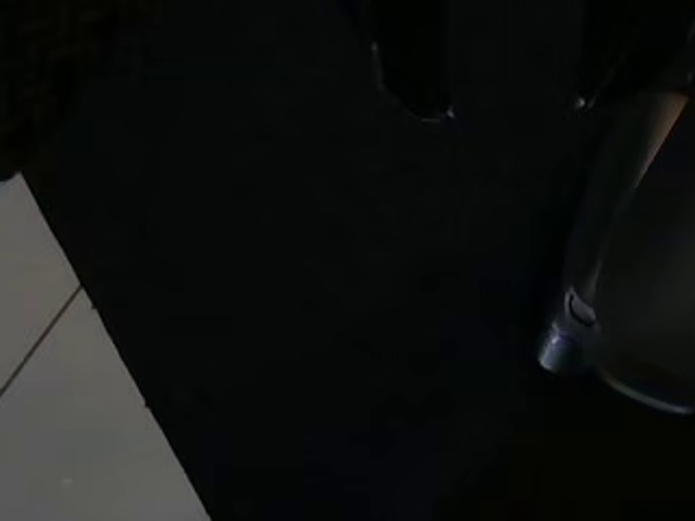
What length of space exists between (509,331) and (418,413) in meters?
0.08

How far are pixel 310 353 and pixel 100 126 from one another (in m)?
0.23

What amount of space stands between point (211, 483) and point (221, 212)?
0.610 feet

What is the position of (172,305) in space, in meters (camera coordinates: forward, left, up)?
(0.624, 0.121, -0.032)

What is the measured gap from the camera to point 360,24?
83 mm

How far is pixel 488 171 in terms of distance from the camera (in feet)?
1.96

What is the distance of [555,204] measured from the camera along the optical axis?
0.58 meters

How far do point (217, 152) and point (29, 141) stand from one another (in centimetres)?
14.1

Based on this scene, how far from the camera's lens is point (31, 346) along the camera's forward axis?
2.101 ft

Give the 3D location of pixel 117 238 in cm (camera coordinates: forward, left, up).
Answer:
(64.0, 16.3, 1.6)

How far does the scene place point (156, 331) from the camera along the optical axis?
62.4 centimetres

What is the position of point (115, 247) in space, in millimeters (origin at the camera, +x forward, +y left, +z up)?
(639, 165, 10)

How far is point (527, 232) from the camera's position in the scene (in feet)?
1.91

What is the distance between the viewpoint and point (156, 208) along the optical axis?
638 mm

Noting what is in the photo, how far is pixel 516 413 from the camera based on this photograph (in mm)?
564

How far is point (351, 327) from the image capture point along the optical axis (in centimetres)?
59.7

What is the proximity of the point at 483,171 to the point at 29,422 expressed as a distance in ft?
1.19

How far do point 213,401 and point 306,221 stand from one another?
0.14 metres
